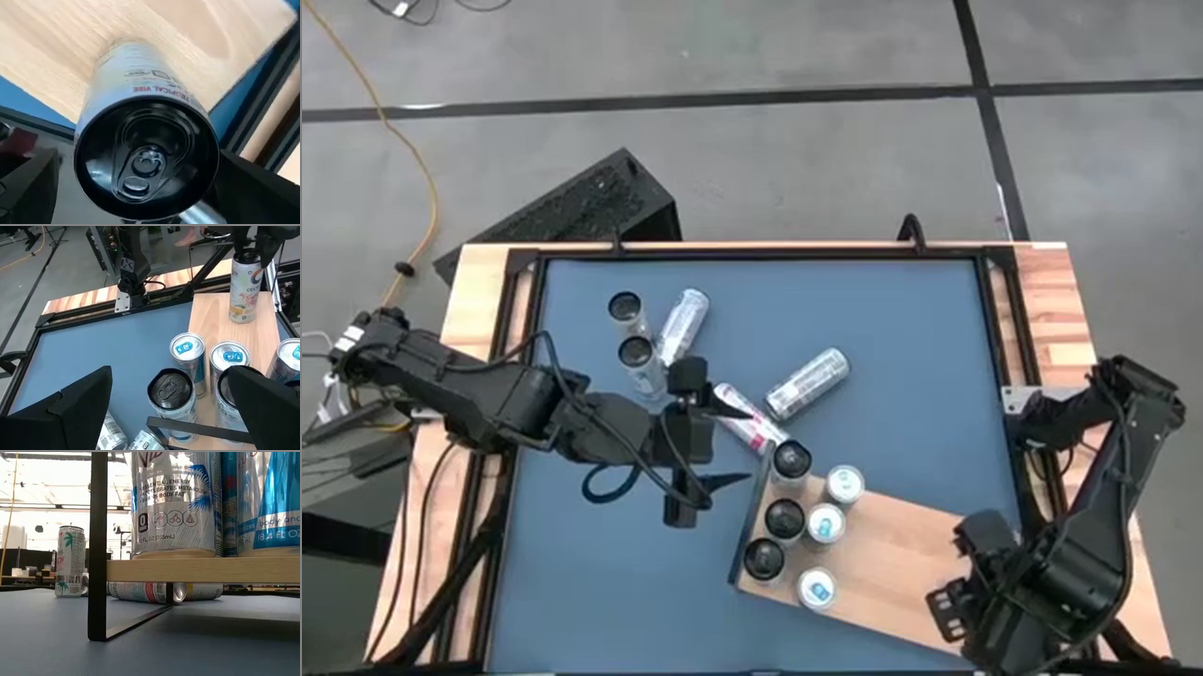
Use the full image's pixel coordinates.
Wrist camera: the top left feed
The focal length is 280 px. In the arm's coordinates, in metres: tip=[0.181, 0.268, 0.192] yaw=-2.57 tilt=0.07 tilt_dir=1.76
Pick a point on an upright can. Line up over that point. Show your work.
Upright can: pixel (145, 106)
Going straight down, the gripper lands at: (140, 160)
Gap right in the image ≈ 0.000 m
Gap up in the image ≈ 0.025 m
Image right, in the arm's axes = (cos(yaw), sin(yaw)) = (cos(-2.57), sin(-2.57)) = (-0.841, -0.541)
Image up, in the arm's axes = (-sin(yaw), cos(yaw)) = (0.541, -0.841)
Move = gap right × image right + gap up × image up = 0.000 × (-0.841, -0.541) + 0.025 × (0.541, -0.841) = (0.014, -0.021) m
Goal = tip + move = (0.181, 0.268) + (0.014, -0.021) = (0.195, 0.247) m
Length of the move = √(0.014² + (-0.021)²) = 0.025 m
Lined up before moving (within 0.02 m)? 0.025 ≥ 0.02, so no
